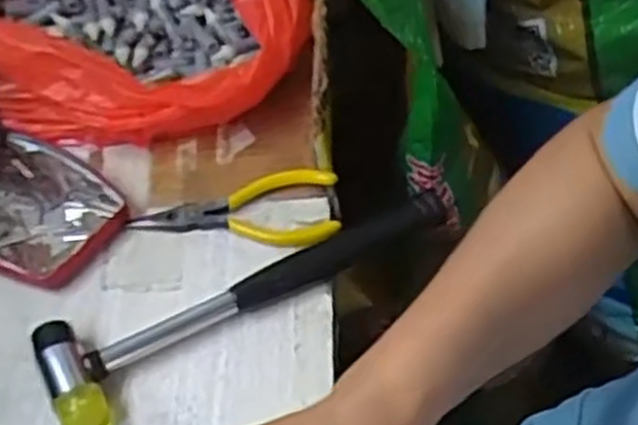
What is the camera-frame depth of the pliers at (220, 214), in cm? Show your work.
Opposite edges: (128, 228), (335, 176)
Physical span parallel to the image plane ≈ 12.6 cm
Span in the image = √((335 - 128)² + (228 - 176)²) = 213 px
Focal length ≈ 820 px
Distance from the camera = focal length · physical span / span in the image = 820 · 12.6 / 213 = 48.5 cm
